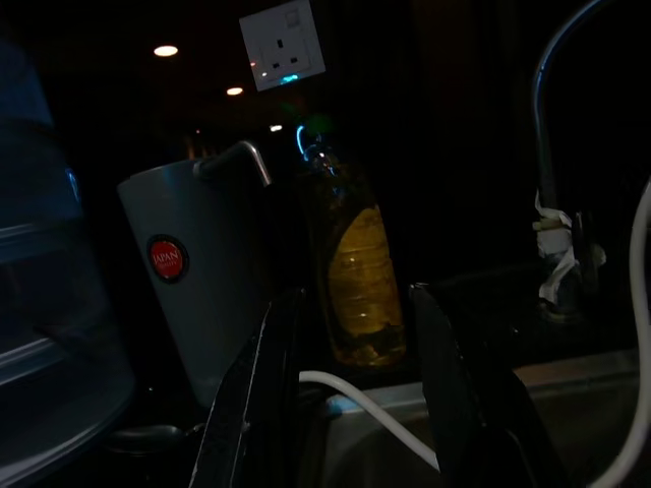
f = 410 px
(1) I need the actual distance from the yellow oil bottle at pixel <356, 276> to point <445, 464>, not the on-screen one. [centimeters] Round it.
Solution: 35 centimeters.
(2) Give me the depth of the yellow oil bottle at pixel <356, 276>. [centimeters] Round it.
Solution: 43 centimeters.
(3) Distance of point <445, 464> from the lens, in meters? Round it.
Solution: 0.08 meters.
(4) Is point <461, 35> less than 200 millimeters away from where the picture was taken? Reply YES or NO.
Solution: NO.
